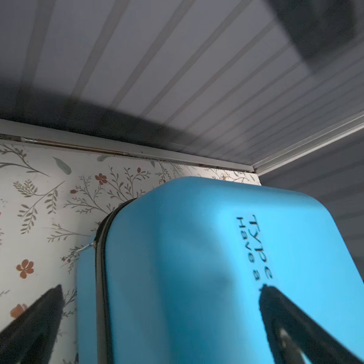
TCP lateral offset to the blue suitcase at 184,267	right: 1.5 cm
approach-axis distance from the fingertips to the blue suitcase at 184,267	2.7 cm
